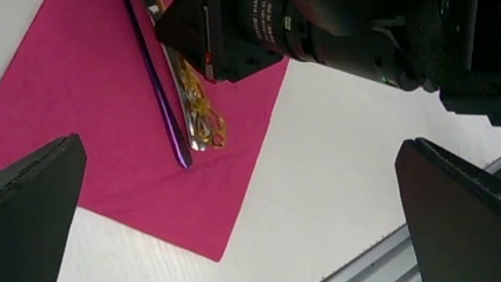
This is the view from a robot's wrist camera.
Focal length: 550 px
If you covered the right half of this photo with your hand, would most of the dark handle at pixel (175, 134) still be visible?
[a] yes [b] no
[a]
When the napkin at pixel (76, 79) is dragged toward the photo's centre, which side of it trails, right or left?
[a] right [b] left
[b]
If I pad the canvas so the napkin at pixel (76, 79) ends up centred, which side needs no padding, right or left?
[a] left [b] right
[b]
